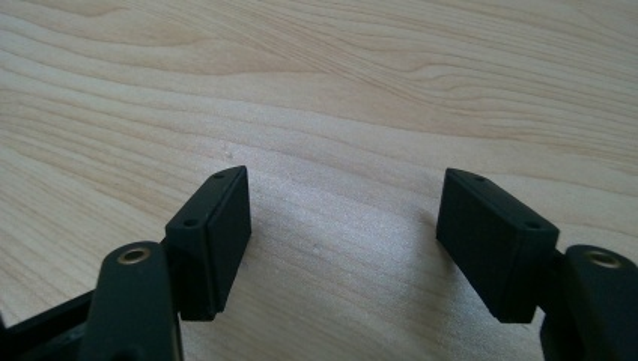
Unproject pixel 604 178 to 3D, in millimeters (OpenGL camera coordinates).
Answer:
(100, 1, -113)

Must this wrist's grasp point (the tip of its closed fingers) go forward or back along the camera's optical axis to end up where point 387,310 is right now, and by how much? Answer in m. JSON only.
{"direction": "back", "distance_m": 0.020}

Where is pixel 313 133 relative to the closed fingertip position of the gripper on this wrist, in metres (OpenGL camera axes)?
(-0.010, 0.026, -0.010)

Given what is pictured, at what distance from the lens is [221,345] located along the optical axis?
0.288ft

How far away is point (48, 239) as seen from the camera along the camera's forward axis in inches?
3.99

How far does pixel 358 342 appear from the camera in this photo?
0.290 ft

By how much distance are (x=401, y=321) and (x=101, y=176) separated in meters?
0.108

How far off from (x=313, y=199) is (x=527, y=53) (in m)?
0.119

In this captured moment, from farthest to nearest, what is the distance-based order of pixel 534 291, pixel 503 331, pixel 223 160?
pixel 223 160, pixel 503 331, pixel 534 291

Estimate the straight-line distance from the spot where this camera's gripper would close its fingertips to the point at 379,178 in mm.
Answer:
16

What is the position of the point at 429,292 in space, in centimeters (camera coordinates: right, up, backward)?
(3.3, -3.2, -9.5)

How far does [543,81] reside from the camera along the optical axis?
135 mm

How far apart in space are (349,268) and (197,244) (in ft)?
0.164

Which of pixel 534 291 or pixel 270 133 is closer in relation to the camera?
pixel 534 291

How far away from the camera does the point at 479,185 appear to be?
8.0cm

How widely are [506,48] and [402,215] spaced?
9.9 centimetres

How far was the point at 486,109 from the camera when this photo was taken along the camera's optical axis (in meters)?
0.128

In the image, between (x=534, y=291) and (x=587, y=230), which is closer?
(x=534, y=291)

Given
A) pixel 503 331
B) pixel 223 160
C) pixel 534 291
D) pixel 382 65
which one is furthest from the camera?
pixel 382 65

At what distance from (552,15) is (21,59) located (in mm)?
244

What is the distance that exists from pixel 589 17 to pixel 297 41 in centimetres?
14.1

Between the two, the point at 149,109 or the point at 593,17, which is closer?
the point at 149,109

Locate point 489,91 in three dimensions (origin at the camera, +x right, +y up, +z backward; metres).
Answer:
(0.070, 0.037, -0.133)

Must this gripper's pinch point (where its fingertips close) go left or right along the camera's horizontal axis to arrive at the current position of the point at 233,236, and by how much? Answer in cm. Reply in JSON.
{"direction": "left", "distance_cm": 2.9}

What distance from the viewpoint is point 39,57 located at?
141 mm

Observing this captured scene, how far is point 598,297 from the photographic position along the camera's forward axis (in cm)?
5.2

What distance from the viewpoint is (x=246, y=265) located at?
0.322 feet
